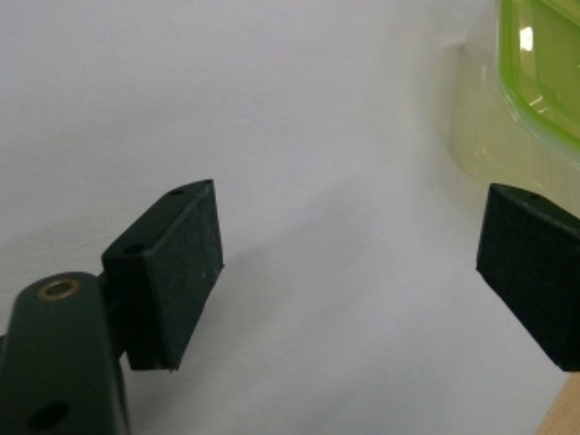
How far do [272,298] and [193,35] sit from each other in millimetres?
121

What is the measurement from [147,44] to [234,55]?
0.117 feet

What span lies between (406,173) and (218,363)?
11.7 centimetres

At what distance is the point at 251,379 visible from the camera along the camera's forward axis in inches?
4.54

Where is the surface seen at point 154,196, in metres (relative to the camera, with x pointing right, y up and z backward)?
(-0.044, 0.007, -0.133)

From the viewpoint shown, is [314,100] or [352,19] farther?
[352,19]

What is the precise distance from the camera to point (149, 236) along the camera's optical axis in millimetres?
75

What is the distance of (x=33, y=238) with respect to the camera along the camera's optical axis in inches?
4.55

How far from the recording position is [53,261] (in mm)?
114

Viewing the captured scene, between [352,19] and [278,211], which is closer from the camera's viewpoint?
[278,211]

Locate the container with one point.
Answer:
(575, 100)

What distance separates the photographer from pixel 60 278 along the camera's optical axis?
0.072 m

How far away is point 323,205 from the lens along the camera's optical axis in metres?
0.154

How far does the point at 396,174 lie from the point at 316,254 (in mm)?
61

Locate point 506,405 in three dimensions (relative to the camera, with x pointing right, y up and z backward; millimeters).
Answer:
(80, -70, -139)

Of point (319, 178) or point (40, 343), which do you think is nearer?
point (40, 343)

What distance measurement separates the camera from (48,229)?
0.386ft

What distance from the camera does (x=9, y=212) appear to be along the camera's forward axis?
117mm
